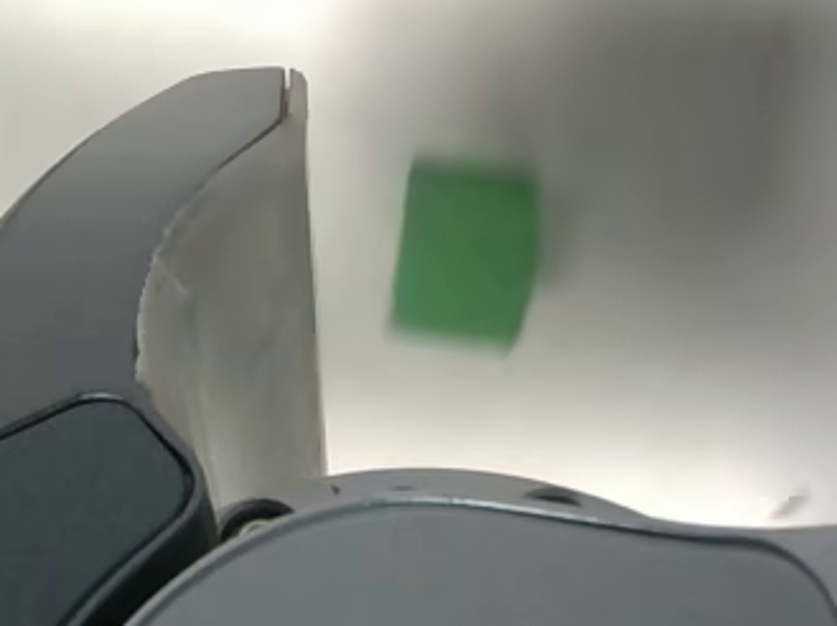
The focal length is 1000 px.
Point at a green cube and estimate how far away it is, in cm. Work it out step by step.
Pixel: (466, 250)
Endpoints: (401, 241), (537, 261)
Size in the image = √((537 − 401)² + (261 − 241)²) = 137 px
True size ≈ 4.5 cm
Distance from the camera = focal length × true size ÷ size in the image = 1000 × 4.5 ÷ 137 = 32.8 cm
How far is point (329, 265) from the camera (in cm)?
34.3
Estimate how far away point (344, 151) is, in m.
0.316
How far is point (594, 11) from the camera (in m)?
0.275
